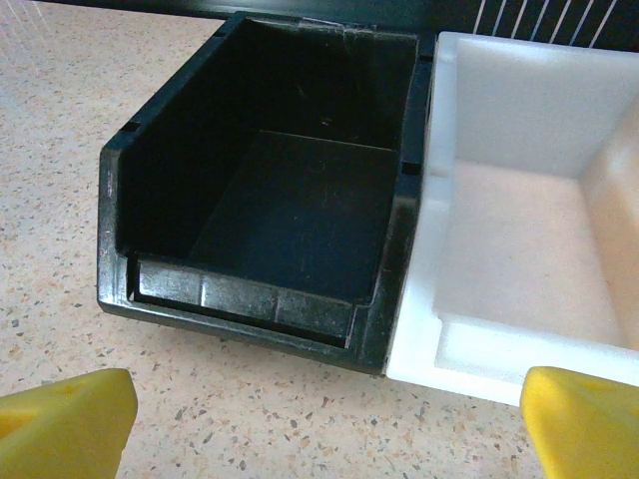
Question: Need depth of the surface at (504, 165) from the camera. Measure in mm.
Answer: 261

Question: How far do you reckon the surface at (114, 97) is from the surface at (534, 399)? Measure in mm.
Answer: 350

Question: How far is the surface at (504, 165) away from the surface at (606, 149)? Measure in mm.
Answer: 56

